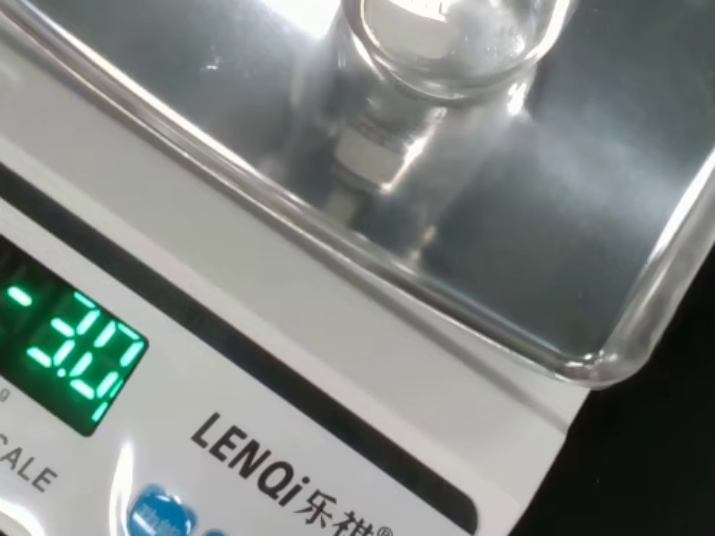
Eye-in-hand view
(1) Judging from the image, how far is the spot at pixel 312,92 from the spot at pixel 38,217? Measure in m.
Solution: 0.064 m
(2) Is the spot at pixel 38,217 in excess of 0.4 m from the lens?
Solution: No
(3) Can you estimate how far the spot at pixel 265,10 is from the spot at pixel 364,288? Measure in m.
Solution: 0.064 m
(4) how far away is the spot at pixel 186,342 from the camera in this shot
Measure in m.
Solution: 0.185 m
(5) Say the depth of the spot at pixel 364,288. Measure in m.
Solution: 0.184 m
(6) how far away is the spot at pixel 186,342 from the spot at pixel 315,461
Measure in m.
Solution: 0.037 m
